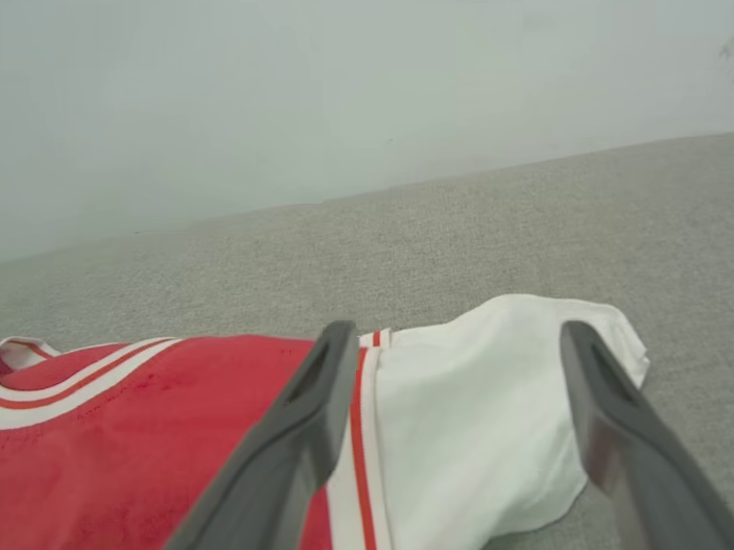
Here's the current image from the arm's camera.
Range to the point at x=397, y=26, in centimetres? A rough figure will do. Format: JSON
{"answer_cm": 49}

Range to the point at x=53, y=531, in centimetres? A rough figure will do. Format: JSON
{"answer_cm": 17}

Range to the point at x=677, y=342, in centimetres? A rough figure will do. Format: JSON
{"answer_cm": 20}

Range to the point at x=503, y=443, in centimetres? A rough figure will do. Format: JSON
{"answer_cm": 17}

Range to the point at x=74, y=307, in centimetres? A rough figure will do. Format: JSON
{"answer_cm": 35}

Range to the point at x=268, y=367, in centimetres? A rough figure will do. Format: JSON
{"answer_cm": 19}

